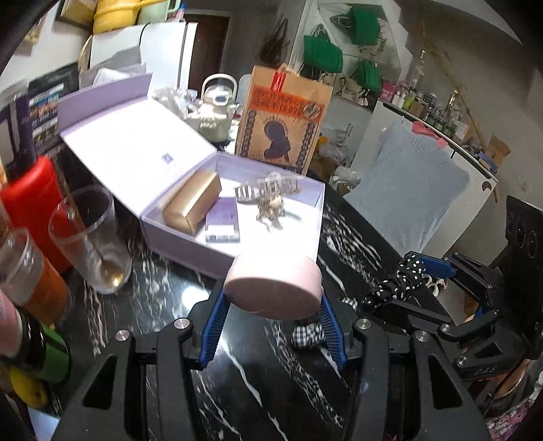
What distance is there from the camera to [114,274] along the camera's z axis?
7.45 inches

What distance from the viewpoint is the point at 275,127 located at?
1.167ft

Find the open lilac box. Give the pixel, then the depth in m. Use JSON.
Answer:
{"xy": [190, 248], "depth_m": 0.228}

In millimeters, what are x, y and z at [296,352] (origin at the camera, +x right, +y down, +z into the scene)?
(29, 139, 206)

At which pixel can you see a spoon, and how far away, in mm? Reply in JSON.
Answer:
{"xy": [108, 272], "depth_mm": 178}

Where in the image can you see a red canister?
(31, 204)

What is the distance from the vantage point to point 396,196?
76.3 cm

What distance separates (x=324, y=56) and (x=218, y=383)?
2156mm

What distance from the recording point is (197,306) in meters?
0.089

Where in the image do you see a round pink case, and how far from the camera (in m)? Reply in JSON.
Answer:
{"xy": [273, 288], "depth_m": 0.088}

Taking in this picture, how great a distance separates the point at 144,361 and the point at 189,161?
12.57 inches

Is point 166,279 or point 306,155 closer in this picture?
point 166,279

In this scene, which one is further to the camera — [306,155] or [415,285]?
[306,155]

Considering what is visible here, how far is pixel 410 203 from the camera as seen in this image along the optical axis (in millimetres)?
727

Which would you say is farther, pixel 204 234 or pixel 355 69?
pixel 355 69

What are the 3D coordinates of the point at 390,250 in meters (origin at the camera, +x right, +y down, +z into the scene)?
(0.238, 0.042, 0.368)

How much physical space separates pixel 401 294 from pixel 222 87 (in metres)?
0.582

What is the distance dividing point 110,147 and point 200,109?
12.61 inches

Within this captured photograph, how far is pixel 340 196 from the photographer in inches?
18.61

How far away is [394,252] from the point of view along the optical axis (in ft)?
1.207

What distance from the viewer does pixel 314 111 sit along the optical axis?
33.4cm
